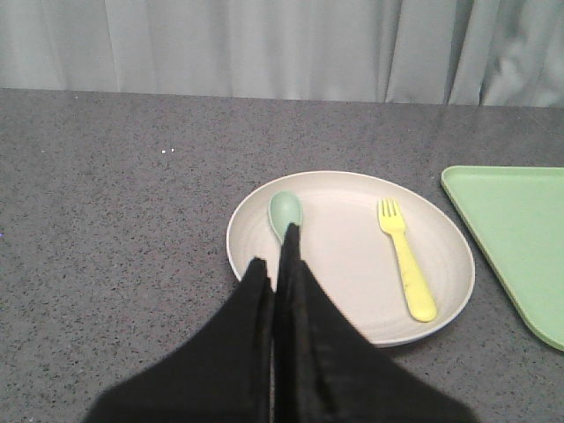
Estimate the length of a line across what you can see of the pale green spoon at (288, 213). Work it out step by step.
Physical size ≈ 3.7 cm
Edge pixels: (270, 222), (301, 207)
Size in pixels = √((301 - 270)² + (222 - 207)²) = 34 px
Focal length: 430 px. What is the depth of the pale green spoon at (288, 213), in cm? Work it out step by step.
Distance = focal length · physical size / size in pixels = 430 · 3.7 / 34 = 46.8 cm
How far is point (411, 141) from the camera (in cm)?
63.1
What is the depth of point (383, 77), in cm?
71.6
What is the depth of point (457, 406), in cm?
6.1
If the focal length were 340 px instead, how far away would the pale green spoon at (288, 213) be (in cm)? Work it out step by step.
Distance = focal length · physical size / size in pixels = 340 · 3.7 / 34 = 37.0 cm
